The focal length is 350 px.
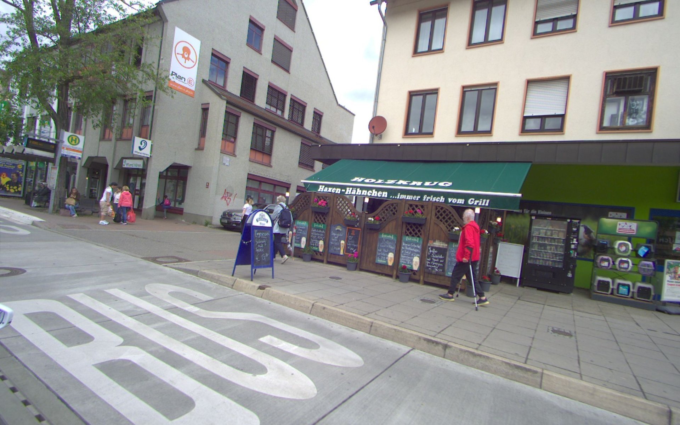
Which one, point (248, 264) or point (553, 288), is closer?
point (248, 264)

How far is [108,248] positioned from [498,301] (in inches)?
356

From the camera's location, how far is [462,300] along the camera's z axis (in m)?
6.82

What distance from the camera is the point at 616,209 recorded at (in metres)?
9.67

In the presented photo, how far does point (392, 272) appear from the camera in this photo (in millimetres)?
8552

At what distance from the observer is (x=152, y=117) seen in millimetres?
17979

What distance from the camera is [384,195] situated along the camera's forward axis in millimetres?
8955

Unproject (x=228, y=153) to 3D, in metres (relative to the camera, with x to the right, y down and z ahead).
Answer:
(-6.41, -3.76, 19.89)

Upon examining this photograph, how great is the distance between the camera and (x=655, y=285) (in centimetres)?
916

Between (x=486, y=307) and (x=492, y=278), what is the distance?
10.3 ft

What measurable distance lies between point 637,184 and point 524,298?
4.95 meters

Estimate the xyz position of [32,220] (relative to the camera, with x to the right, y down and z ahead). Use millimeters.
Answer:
(-9868, -46, 11170)

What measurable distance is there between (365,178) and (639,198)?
740cm

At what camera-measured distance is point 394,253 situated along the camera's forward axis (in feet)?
27.9

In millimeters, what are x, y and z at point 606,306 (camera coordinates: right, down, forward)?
(6032, 1865, 7968)

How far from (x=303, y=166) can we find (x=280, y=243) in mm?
17346

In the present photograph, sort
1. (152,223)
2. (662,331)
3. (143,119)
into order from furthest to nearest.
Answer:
(143,119) > (152,223) > (662,331)

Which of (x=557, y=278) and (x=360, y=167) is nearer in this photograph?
(x=557, y=278)

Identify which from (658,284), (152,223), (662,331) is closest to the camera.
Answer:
(662,331)

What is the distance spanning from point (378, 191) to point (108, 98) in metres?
15.2

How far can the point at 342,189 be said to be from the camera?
31.4 ft

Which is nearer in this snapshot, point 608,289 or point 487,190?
point 487,190

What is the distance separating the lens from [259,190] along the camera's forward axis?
2223 cm
